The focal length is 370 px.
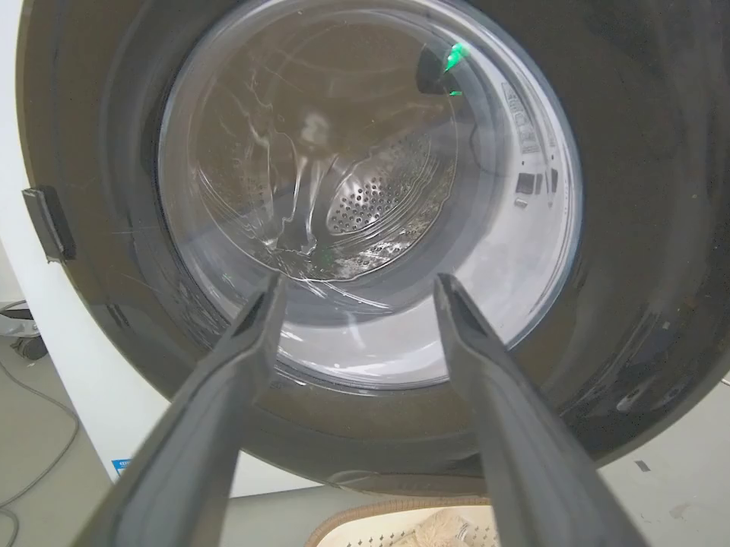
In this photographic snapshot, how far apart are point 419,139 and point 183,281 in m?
0.269

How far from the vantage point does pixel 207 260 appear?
0.373 m

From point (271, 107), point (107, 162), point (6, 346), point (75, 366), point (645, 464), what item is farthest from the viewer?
point (6, 346)

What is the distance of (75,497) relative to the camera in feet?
1.849

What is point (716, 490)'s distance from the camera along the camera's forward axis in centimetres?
58.9

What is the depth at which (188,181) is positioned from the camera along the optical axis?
0.337 metres

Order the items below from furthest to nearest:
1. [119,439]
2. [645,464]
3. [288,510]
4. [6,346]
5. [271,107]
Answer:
[6,346]
[645,464]
[288,510]
[119,439]
[271,107]

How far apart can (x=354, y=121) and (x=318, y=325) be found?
0.225m

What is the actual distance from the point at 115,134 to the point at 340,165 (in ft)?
0.631

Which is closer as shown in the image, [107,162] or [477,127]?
[107,162]

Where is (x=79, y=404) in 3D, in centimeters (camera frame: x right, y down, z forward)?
(-32.5, 14.9, 41.6)

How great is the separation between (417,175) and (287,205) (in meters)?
0.140

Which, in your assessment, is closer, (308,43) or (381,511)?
(308,43)

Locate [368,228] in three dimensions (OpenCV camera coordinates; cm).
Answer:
(0.3, -5.0, 41.2)

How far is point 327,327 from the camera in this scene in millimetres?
433

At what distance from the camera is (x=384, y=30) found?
0.300m

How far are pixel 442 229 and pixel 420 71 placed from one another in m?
0.164

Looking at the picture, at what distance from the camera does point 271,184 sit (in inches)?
14.55

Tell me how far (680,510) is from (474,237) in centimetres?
58.4

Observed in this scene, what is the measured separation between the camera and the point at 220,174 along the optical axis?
13.69 inches

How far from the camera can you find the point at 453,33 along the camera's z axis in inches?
11.80

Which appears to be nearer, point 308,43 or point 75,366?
point 308,43

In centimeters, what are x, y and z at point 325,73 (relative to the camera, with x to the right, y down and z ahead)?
(-3.6, -17.8, 32.3)
